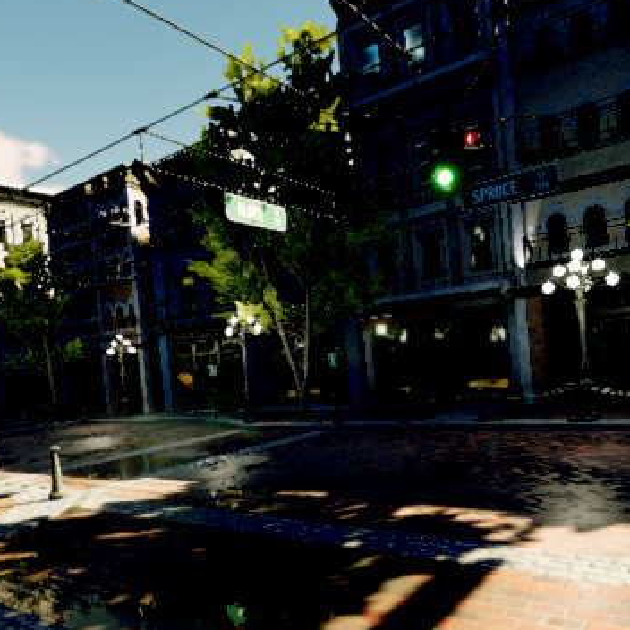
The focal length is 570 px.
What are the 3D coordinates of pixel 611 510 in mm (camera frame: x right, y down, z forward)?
(3257, 2186, 6257)

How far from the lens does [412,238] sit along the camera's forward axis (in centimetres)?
1959

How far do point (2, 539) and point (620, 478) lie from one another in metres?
8.15

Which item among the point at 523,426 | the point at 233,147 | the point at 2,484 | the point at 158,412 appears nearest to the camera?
the point at 2,484

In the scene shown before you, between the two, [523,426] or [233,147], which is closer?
[523,426]

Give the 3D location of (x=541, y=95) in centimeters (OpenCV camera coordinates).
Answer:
(643, -615, 1748)

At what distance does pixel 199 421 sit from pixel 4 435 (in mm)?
8604

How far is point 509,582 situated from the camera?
4494 millimetres

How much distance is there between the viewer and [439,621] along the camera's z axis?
3.89m

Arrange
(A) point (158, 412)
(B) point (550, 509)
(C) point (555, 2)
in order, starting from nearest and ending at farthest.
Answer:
(B) point (550, 509), (C) point (555, 2), (A) point (158, 412)

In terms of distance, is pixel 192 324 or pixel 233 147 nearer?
pixel 233 147

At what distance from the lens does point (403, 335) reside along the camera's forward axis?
19.5 m

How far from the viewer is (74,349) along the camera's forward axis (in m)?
26.7

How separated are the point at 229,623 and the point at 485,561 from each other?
93.1 inches

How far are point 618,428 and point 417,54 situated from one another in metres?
13.6

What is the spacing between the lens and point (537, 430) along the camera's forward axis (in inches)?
488

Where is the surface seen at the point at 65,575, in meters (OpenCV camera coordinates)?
(-2.51, 2.62, 5.40)

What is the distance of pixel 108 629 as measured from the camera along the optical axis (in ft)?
13.5

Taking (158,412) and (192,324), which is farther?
(158,412)

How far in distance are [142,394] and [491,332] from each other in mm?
17232

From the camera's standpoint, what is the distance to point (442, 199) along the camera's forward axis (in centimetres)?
1885

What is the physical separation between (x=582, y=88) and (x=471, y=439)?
10815mm

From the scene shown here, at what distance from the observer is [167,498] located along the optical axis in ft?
28.2
